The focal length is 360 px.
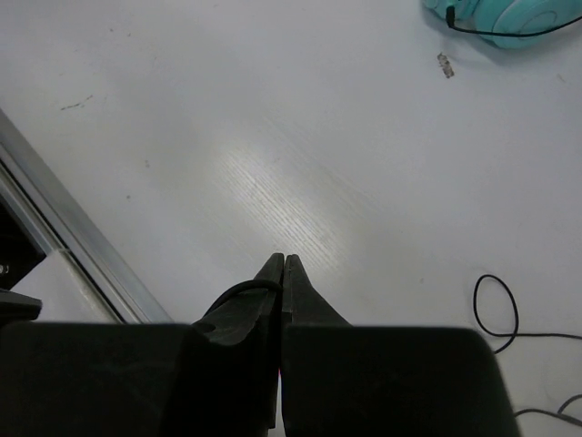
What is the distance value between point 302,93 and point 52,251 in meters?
0.309

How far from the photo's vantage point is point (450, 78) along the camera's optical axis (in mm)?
373

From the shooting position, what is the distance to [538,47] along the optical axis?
0.371 meters

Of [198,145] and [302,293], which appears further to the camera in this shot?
[198,145]

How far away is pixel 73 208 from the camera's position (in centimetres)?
38.2

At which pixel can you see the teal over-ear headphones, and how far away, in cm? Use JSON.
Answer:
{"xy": [509, 18], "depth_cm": 32.6}

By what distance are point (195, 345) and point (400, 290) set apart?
1.034 feet

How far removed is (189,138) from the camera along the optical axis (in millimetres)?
386

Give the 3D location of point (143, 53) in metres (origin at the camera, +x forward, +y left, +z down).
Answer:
(0.418, 0.184, -0.192)

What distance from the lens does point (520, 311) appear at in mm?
313

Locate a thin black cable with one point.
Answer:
(251, 284)

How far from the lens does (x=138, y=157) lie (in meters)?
0.387

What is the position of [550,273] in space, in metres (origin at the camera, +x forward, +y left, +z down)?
(0.318, -0.227, 0.052)

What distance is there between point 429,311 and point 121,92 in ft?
1.331

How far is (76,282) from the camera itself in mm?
354

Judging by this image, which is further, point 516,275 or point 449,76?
point 449,76

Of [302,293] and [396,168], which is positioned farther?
[396,168]

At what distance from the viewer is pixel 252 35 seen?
409 mm

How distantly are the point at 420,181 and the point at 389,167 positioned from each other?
0.109 ft
